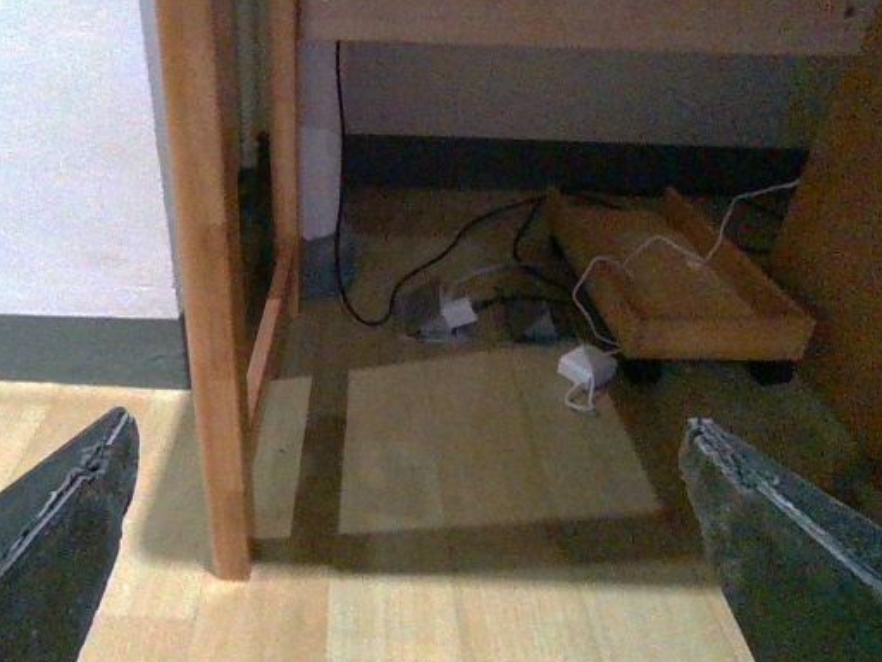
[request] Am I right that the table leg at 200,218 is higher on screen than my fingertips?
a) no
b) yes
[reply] b
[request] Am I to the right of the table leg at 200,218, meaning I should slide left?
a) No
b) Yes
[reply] b
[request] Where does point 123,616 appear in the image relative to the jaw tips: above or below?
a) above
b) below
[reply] b
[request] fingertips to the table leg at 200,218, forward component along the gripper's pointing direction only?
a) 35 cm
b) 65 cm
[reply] a
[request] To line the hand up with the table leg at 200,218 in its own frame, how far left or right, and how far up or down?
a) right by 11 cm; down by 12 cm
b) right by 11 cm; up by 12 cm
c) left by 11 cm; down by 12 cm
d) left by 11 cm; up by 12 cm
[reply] c
